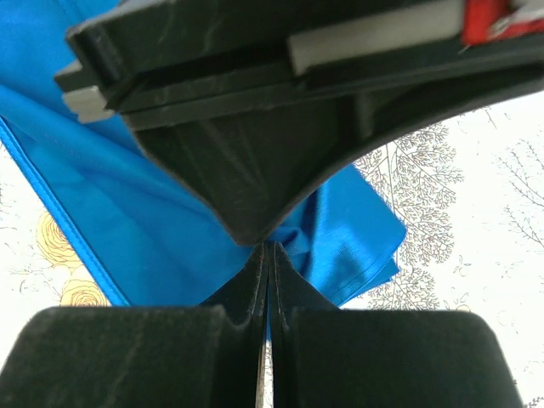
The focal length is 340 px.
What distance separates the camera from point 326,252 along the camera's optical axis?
155 mm

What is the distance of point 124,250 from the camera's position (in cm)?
18.2

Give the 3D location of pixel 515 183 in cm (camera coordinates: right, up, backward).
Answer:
(14.3, 1.4, -19.4)

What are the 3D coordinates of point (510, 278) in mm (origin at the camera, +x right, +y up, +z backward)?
(138, -41, -192)

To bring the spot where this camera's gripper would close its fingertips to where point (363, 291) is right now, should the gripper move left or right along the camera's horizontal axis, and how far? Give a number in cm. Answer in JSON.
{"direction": "right", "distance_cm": 5.2}

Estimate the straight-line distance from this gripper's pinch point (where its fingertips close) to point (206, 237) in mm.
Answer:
44

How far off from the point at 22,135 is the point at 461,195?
0.251 m

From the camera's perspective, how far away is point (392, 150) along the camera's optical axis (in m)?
0.193

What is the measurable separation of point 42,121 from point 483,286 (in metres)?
0.260

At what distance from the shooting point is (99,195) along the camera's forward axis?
18.4 centimetres

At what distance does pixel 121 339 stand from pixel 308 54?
55 mm

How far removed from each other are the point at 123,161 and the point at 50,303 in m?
0.091

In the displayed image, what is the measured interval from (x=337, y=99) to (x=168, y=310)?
0.069 m

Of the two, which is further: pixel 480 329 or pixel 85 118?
pixel 85 118

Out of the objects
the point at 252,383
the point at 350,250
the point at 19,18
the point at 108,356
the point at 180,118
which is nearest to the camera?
the point at 108,356

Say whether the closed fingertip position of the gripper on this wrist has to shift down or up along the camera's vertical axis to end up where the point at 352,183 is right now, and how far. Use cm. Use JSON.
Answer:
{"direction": "up", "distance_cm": 3.2}

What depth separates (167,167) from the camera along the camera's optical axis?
0.102 meters

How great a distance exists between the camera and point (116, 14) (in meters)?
0.059

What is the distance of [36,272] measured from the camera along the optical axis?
7.25 inches

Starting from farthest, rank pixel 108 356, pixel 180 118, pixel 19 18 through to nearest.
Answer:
pixel 19 18 → pixel 180 118 → pixel 108 356

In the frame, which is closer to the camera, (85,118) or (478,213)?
(85,118)

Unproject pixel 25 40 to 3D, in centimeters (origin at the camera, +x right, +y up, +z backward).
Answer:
(-13.3, 9.0, -17.8)

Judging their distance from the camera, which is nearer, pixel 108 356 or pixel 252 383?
pixel 108 356

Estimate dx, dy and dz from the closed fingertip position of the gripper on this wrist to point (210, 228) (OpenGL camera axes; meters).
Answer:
(-0.031, 0.008, -0.028)

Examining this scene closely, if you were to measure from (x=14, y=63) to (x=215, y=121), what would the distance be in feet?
0.508

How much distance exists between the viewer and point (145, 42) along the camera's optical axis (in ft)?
0.200

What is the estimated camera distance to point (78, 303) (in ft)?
0.605
